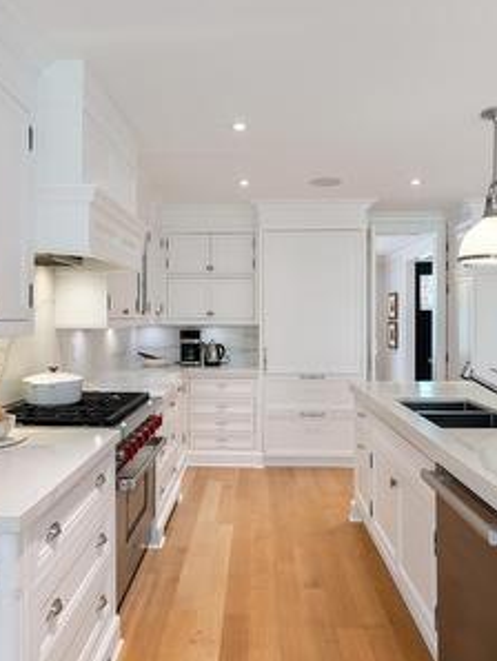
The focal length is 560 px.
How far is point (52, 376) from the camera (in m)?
2.605
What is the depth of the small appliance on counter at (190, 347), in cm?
557.4
